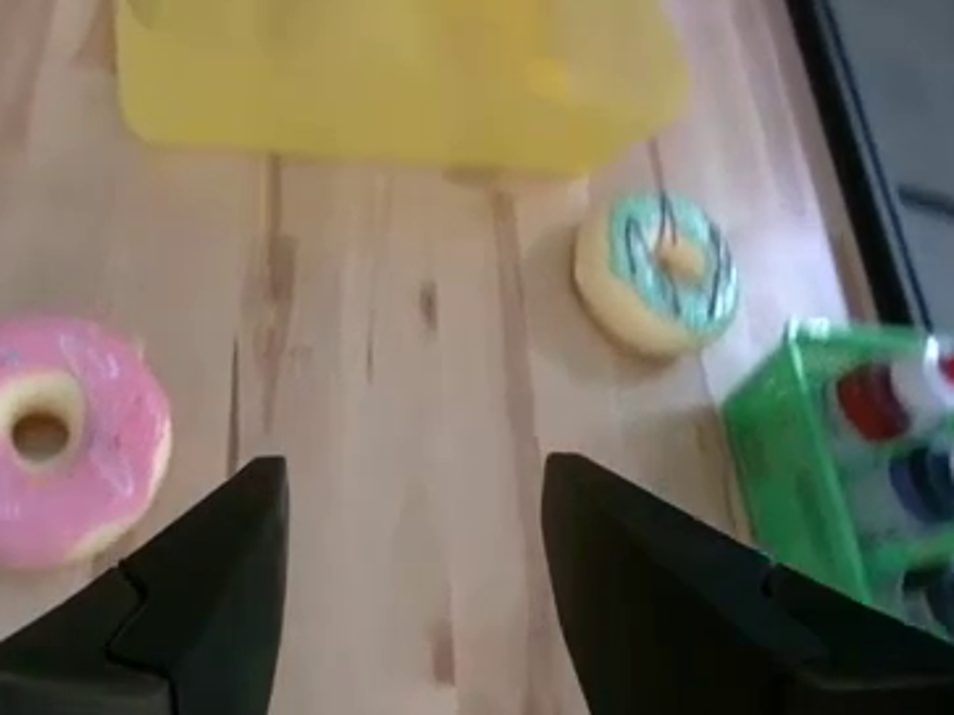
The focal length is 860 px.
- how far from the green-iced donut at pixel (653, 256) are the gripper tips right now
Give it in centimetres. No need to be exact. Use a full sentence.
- The gap from the gripper tips to the green-iced donut at pixel (653, 256) is around 32 centimeters.
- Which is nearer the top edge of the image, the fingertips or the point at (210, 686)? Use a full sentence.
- The fingertips are nearer the top of the image than the point at (210, 686).
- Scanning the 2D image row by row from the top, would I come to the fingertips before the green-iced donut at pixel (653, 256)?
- No.
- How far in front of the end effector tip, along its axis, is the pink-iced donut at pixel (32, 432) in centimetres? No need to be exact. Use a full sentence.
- The approach depth from the fingertips to the pink-iced donut at pixel (32, 432) is about 16 centimeters.
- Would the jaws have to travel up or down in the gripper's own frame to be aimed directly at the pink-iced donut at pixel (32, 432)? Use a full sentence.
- In the tool frame, the vertical direction toward the pink-iced donut at pixel (32, 432) is down.
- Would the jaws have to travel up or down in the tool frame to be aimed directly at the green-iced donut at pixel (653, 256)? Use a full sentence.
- For pointing at the green-iced donut at pixel (653, 256), the required vertical shift in the end effector's frame is down.
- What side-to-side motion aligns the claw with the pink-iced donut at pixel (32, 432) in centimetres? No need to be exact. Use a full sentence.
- Centering the tool tip on the pink-iced donut at pixel (32, 432) calls for a sideways translation of 12 centimeters left.
